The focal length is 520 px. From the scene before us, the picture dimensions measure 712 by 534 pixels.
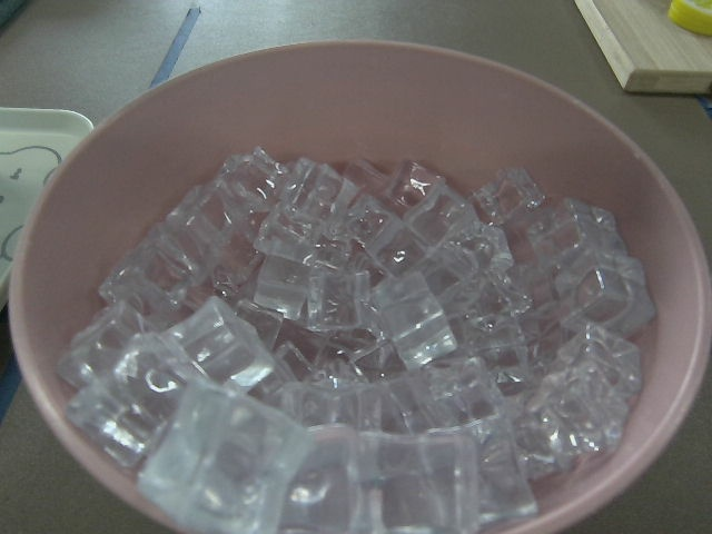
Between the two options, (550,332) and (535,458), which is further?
(550,332)

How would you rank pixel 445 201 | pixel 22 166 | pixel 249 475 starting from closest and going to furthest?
1. pixel 249 475
2. pixel 445 201
3. pixel 22 166

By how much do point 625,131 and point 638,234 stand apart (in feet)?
0.682

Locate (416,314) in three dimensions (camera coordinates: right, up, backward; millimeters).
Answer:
(22, -16, -192)

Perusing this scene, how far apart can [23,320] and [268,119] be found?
13.4 centimetres

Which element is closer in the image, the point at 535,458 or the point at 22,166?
the point at 535,458

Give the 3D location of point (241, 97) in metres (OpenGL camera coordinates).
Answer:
(-0.049, 0.073, -0.220)

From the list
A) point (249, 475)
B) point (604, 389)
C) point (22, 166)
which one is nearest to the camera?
point (249, 475)

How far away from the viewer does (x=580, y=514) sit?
0.107 m

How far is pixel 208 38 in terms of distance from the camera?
1.367 feet

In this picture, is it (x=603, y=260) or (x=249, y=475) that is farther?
(x=603, y=260)

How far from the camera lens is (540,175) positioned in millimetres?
216

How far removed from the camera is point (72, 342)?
0.464 ft

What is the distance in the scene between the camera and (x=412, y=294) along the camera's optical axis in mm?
196

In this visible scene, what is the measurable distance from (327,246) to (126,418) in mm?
112

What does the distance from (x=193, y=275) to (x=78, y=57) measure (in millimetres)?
299

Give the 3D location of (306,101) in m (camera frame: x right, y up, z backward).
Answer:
(-0.022, 0.075, -0.231)

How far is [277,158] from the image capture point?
9.42 inches

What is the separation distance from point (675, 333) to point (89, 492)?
8.23 inches

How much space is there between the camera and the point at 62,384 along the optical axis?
126 millimetres

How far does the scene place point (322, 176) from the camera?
227mm

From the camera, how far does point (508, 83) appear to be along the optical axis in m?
0.211

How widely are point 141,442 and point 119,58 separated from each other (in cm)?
36.7
